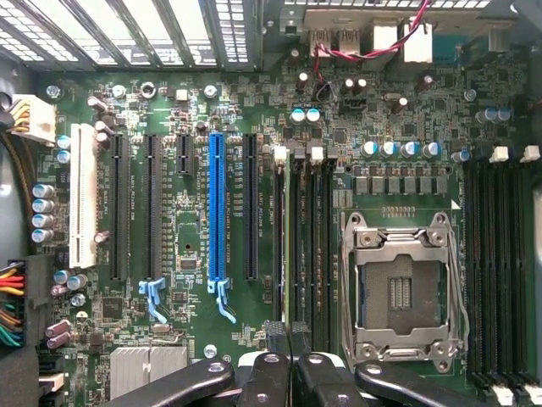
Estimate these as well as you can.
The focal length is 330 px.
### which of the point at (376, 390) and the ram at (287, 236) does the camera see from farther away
The ram at (287, 236).

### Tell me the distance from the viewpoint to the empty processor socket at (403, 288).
0.212 metres.

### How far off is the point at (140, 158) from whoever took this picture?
0.212 metres.

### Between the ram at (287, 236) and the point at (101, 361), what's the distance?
0.140 metres.

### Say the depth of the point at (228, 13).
0.153 metres.

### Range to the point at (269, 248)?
0.212 metres.

